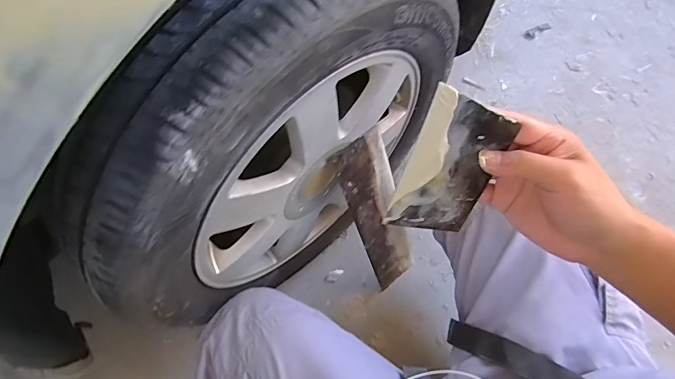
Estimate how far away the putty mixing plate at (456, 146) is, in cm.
32.9
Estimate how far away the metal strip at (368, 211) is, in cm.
69.3
